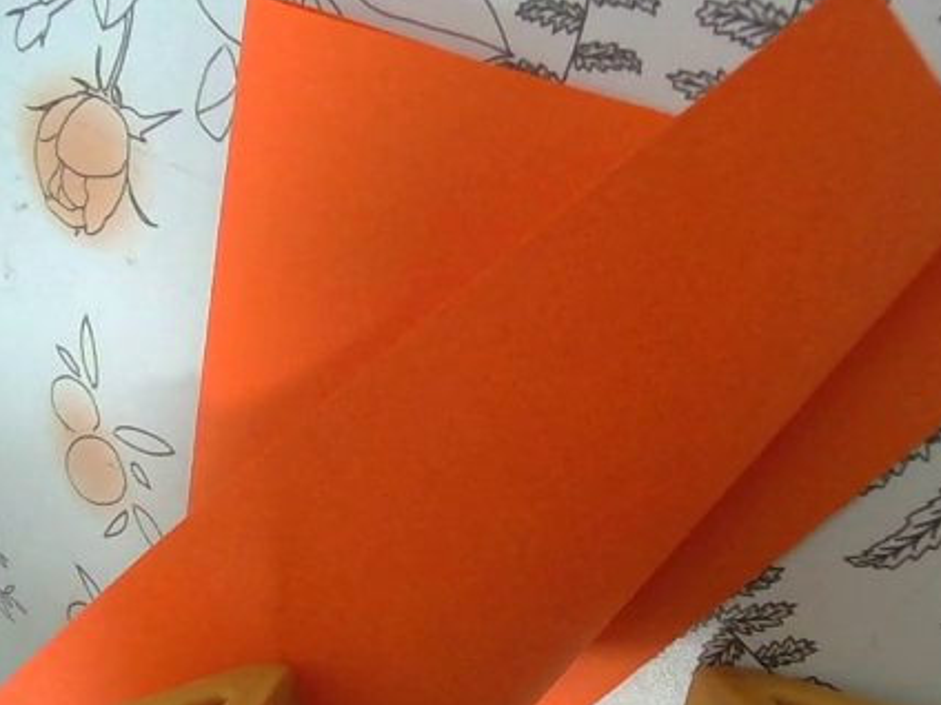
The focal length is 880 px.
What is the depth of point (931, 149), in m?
0.065
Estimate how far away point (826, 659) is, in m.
0.084
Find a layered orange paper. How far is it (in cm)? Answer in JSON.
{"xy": [562, 351], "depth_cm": 7.6}
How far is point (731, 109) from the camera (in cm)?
6.8
